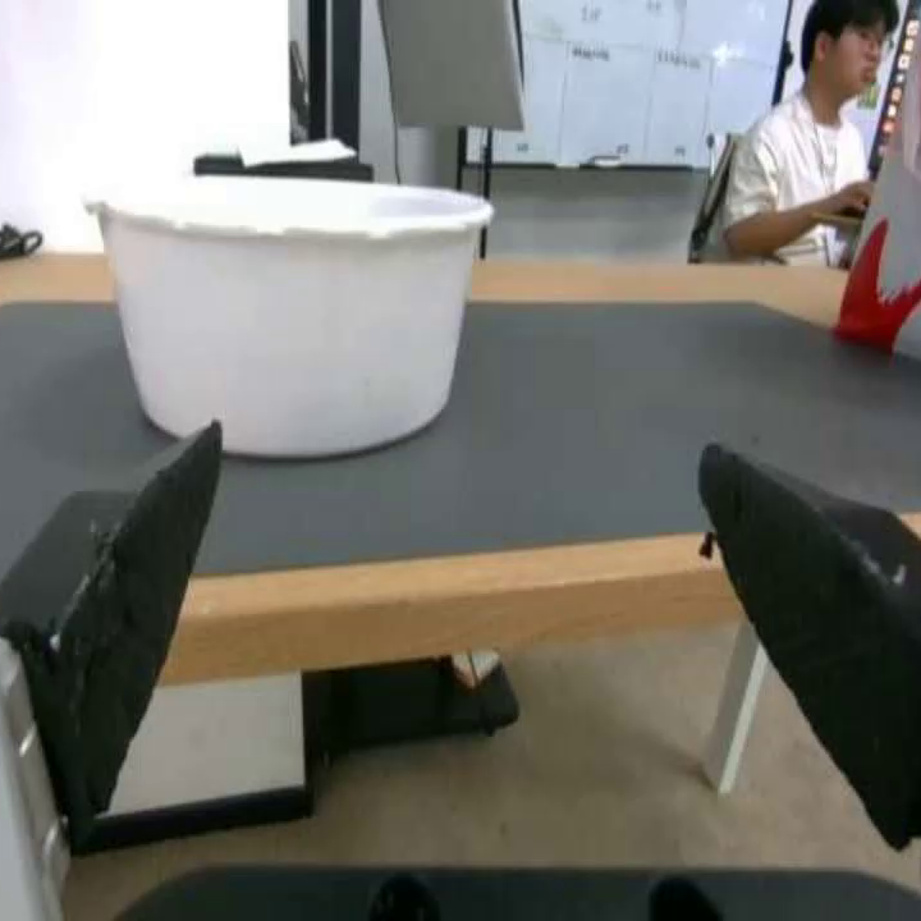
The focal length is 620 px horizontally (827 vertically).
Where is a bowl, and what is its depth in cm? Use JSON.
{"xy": [289, 315], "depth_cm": 29.8}
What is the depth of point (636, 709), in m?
1.416
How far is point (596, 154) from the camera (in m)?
2.910
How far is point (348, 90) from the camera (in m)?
0.937
